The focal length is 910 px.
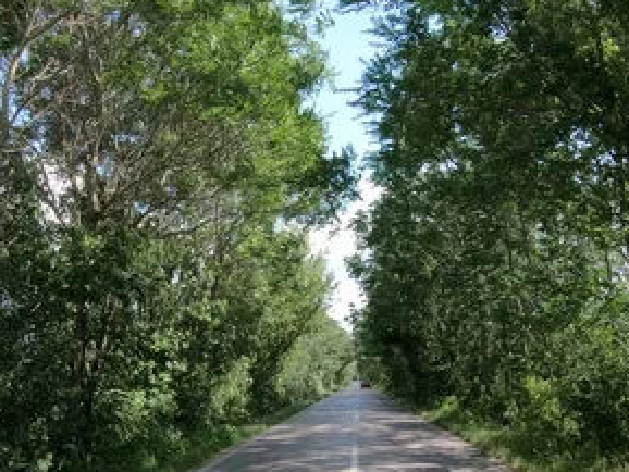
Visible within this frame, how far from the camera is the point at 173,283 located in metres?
23.5

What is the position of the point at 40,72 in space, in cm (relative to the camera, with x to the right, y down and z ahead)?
(-489, -291, 1619)

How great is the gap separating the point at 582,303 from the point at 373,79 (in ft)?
23.4

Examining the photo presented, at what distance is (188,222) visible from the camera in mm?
24111

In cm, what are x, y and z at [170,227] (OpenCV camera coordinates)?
(-375, -22, 2360)

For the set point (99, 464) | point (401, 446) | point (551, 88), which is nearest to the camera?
point (551, 88)

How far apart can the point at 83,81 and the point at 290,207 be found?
7176 mm

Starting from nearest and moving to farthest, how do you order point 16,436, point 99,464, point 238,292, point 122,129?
point 16,436 < point 99,464 < point 122,129 < point 238,292

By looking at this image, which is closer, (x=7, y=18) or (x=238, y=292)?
(x=7, y=18)

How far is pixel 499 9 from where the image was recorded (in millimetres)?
11728

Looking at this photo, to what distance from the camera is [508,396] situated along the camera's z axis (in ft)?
91.8

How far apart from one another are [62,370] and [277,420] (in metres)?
23.9

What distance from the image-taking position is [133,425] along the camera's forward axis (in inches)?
696

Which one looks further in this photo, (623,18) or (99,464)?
(99,464)

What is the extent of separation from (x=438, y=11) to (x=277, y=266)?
22.2 meters

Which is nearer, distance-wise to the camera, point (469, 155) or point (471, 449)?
point (469, 155)

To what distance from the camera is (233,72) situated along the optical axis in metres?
15.6

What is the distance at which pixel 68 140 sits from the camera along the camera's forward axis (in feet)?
60.0

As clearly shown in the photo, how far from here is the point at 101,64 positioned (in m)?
16.1

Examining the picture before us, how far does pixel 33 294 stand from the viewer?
47.8ft

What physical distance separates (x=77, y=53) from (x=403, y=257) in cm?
2202

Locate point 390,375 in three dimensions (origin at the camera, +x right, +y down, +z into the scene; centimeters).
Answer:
(587, 1078, 6977)

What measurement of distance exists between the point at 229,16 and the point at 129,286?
4.94m
